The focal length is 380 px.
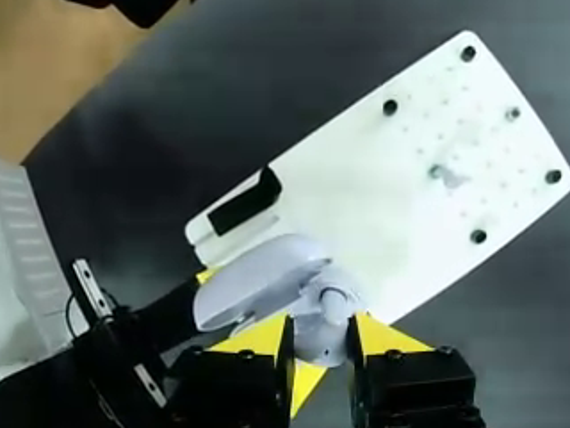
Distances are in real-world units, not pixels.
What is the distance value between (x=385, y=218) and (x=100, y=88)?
0.319 meters

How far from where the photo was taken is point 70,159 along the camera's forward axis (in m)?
0.368

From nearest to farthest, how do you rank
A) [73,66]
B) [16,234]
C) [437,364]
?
[437,364] < [16,234] < [73,66]

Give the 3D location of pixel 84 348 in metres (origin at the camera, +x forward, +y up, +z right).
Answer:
(0.147, -0.062, -0.092)

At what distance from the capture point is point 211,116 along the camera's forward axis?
1.058ft

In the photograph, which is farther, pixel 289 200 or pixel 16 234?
pixel 16 234

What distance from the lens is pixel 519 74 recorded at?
254mm

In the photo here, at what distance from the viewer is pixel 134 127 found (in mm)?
344

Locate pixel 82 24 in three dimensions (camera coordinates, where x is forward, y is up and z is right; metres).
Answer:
(1.300, 0.775, -0.897)

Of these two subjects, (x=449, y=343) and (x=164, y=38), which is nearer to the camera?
(x=449, y=343)

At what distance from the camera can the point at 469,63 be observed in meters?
0.259

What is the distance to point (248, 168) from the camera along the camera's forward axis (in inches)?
12.39

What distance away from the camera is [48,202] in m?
0.379

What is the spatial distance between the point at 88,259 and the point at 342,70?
12.43 inches

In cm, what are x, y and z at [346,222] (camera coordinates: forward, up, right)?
(28.8, -0.6, 4.7)

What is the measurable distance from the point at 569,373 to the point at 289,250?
0.316 m

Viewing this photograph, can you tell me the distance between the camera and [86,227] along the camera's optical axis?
363 millimetres

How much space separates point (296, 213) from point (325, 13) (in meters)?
0.175

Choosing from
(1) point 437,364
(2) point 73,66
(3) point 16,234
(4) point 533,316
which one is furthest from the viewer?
(2) point 73,66

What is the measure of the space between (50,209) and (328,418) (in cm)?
36.5

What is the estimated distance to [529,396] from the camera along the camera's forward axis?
0.257 metres

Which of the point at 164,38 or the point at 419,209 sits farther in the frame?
the point at 164,38

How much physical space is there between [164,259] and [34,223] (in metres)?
0.184
